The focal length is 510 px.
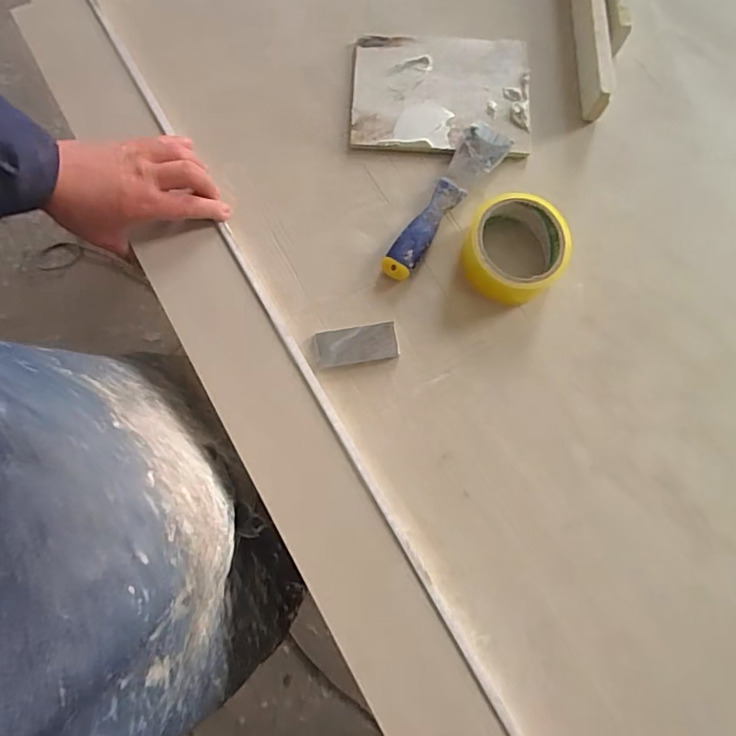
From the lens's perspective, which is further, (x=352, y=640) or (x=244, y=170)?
(x=244, y=170)

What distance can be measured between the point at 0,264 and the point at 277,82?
133.5cm

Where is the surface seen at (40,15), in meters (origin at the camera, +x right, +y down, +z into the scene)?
(-0.386, -0.416, 0.579)

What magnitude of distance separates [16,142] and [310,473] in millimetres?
364

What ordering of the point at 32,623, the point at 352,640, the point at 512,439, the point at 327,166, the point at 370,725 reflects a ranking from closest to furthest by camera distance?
the point at 32,623 → the point at 352,640 → the point at 512,439 → the point at 327,166 → the point at 370,725

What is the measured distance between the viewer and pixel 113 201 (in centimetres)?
44.4

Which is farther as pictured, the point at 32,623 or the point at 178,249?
the point at 178,249

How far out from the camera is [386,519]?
0.453 metres

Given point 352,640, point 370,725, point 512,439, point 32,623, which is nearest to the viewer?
point 32,623

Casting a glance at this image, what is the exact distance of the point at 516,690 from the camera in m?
0.438

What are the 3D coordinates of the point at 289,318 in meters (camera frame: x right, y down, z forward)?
(-0.077, -0.048, 0.494)

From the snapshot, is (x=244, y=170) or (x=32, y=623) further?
(x=244, y=170)

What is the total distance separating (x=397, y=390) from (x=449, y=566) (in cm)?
16.0

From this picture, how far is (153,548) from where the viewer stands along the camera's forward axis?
30.5 cm

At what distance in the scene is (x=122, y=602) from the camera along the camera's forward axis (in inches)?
10.62

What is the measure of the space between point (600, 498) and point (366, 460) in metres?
0.212

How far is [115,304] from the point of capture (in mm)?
1475

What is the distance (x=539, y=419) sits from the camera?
1.585 ft

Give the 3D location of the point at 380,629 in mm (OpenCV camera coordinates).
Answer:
(10, 212, 427)

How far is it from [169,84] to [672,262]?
569 millimetres

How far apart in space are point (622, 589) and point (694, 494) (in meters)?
0.105

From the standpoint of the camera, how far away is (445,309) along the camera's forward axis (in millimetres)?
503

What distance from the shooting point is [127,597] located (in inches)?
10.76
